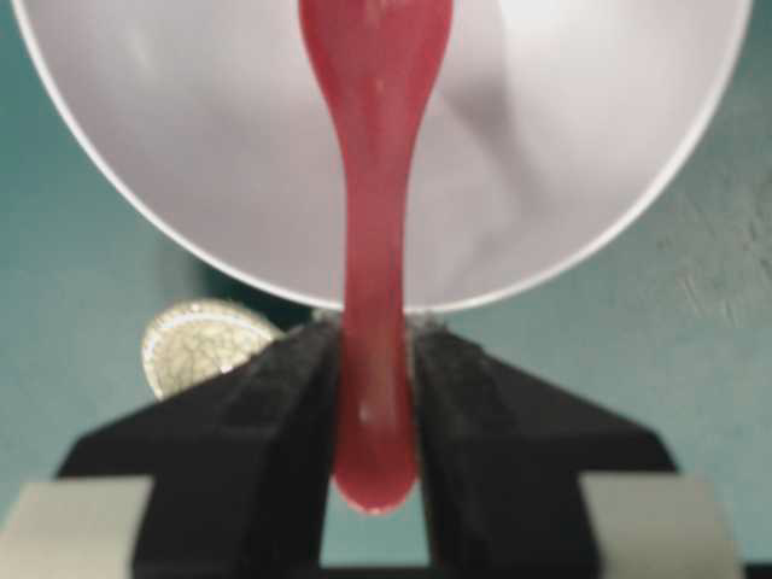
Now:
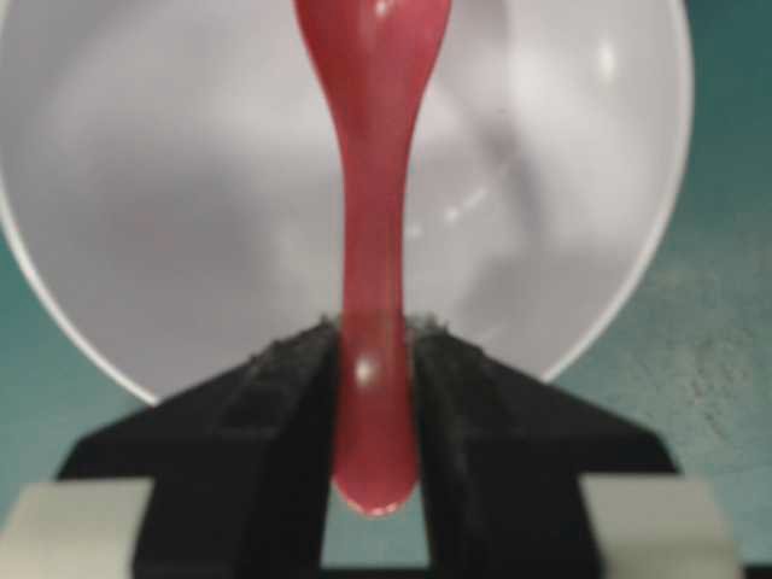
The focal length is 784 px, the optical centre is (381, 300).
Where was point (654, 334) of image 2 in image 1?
[711, 173]
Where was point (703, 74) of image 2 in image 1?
out of view
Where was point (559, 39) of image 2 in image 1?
out of view
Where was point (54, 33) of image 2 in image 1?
out of view
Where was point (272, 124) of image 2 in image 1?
out of view
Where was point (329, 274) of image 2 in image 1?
hidden
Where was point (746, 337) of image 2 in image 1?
out of view
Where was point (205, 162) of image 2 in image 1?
out of view
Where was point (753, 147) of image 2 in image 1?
out of view
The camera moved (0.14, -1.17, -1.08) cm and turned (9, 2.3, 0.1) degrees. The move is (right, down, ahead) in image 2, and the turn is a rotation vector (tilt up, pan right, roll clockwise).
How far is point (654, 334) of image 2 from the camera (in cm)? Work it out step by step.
Same point in image 1: (711, 173)
Lens distortion: small
Without the rotation = (711, 173) rotated by (-9, -2.3, -0.1) degrees = (670, 298)
Shift in y = 298 - 334 = -36 px
Pixels from centre = 298 - 300 = -2 px
Depth = (focal length * move down - pixels from centre * move ahead) / shift = (784 * (-1.17) - (-2) * (-1.08)) / (-36) = (-917.28 - 2.16) / (-36) = -919.44 / (-36) = 25.5 cm
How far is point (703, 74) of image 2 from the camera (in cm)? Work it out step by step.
Same point in image 1: out of view, so can't triangulate
Depth by eye ~ 22.0 cm
